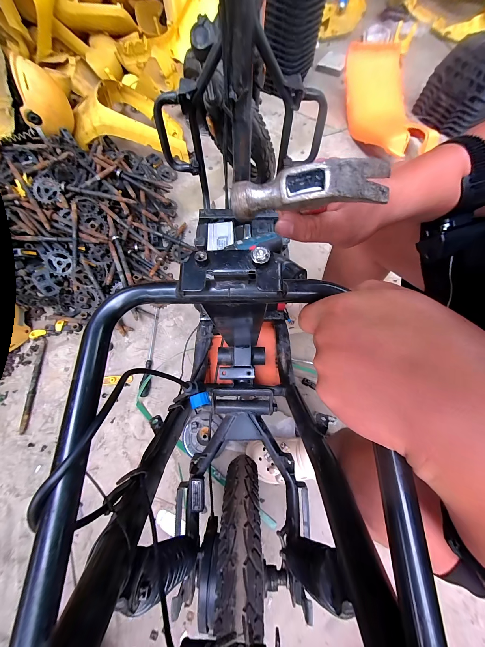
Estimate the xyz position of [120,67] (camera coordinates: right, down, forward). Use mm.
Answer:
(-637, -1334, 1196)

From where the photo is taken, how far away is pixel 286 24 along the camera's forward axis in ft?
3.418

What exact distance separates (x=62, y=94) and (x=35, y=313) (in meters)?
0.847

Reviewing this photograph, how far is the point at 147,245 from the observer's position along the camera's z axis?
85.4cm

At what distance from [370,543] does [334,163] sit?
27.9 centimetres

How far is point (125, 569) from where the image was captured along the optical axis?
7.26 inches

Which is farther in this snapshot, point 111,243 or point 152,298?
point 111,243

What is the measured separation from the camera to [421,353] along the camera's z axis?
0.109 metres

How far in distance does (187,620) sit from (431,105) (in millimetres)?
2239

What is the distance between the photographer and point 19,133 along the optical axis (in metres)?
0.865

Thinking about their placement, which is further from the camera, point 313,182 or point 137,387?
point 137,387

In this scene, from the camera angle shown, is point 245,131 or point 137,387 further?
point 137,387

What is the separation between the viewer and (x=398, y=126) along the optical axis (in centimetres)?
122.0

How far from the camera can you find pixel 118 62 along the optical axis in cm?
117.6

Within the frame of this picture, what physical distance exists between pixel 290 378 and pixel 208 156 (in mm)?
1171

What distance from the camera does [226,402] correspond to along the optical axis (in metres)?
0.462

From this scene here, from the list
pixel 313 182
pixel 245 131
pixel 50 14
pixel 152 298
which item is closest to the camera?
pixel 313 182

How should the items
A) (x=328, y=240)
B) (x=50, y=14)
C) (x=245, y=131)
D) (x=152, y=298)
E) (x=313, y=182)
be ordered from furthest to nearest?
1. (x=50, y=14)
2. (x=245, y=131)
3. (x=328, y=240)
4. (x=152, y=298)
5. (x=313, y=182)

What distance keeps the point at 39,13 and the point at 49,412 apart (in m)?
1.816

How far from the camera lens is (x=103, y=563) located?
0.176 meters

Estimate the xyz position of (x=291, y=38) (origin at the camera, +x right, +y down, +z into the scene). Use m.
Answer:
(0.235, -1.354, 1.090)

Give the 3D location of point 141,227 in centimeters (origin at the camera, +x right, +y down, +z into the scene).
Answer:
(-37.6, -35.5, 85.1)

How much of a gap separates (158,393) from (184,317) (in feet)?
0.884
